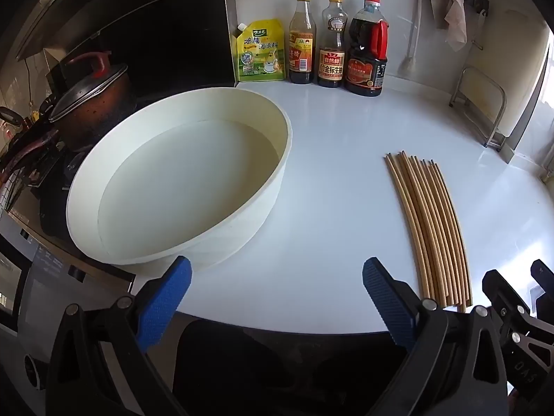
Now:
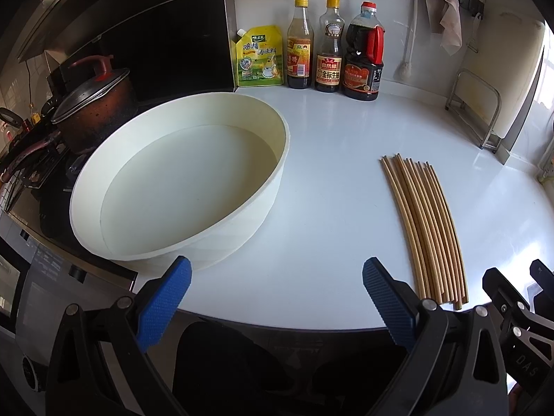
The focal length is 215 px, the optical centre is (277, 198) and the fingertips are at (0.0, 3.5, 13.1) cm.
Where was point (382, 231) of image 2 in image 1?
[386, 230]
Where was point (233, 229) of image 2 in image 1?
[234, 231]
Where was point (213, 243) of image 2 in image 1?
[213, 245]
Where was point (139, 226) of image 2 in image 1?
[137, 226]
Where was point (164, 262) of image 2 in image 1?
[163, 263]
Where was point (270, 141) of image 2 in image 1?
[271, 137]
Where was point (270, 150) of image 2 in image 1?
[271, 146]
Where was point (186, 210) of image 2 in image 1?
[185, 209]
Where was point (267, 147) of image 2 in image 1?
[268, 144]
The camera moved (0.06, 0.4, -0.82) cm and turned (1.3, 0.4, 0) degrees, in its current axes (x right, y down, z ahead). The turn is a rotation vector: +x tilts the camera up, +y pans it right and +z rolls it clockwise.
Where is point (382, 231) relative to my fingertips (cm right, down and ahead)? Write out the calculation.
Same point in image 1: (386, 230)
Lens distortion: too large to triangulate
Estimated depth ≈ 23.2 cm
Right of the camera ≈ 12.5 cm
Down from the camera ≈ 4.0 cm
From the fingertips = (right, down, depth) − fingertips = (12.5, 4.0, 23.2) − (0.0, 3.5, 13.1) = (12.5, 0.5, 10.1) cm
Between the fingers? no
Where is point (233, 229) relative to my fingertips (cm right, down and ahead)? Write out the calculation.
Same point in image 1: (234, 231)
Lens distortion: small
With the camera's turn undone = (234, 231) rotated by (-1.3, -0.4, 0) degrees = (232, 236)
Shift in y = 236 − 229 = 7 px, too small to triangulate
Estimated depth ≈ 16.6 cm
Right of the camera = (x − centre x) × depth ÷ focal length = (233 − 277) × 16.6 ÷ 215 = -3.4 cm
Down from the camera = (y − centre y) × depth ÷ focal length = (229 − 198) × 16.6 ÷ 215 = 2.4 cm
From the fingertips = (right, down, depth) − fingertips = (-3.4, 2.4, 16.6) − (0.0, 3.5, 13.1) = (-3.4, -1.1, 3.5) cm
Between the fingers? no
